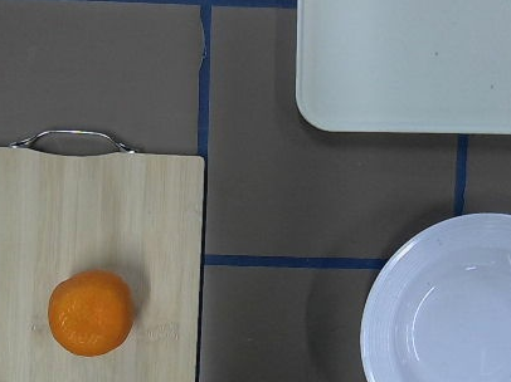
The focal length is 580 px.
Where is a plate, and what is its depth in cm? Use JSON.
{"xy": [477, 322], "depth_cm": 54.3}
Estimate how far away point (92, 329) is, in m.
0.47
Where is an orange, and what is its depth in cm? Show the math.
Pixel: (91, 309)
Edge pixels: (84, 271), (98, 354)
Span in the image = sqrt((98 - 84)^2 + (354 - 271)^2) = 84 px
Actual span: about 7.0 cm
Depth = focal length * actual span / span in the image = 580 * 7.0 / 84 = 48.3 cm
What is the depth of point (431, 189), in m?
0.54
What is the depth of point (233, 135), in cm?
54.0
